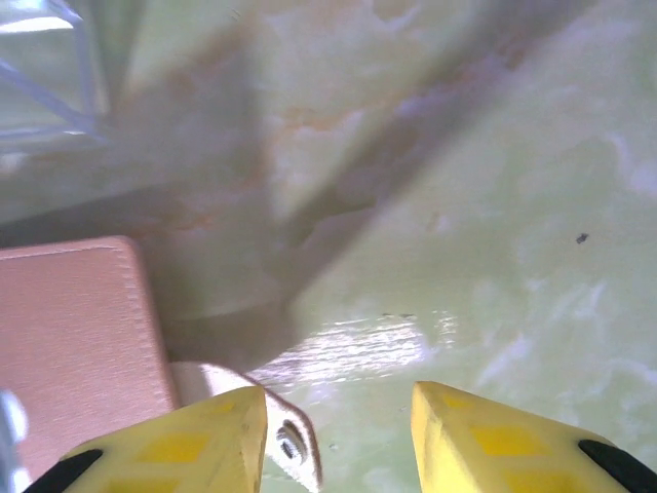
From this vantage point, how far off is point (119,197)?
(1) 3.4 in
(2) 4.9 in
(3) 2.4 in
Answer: 2
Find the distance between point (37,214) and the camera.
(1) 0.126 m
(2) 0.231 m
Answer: 1
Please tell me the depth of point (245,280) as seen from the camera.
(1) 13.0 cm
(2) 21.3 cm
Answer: 1
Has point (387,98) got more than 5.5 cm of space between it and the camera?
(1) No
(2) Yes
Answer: 2
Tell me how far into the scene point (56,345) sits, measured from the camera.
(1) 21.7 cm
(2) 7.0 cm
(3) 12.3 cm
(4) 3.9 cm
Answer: 3
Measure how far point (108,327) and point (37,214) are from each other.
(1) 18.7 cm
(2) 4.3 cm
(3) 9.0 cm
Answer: 2
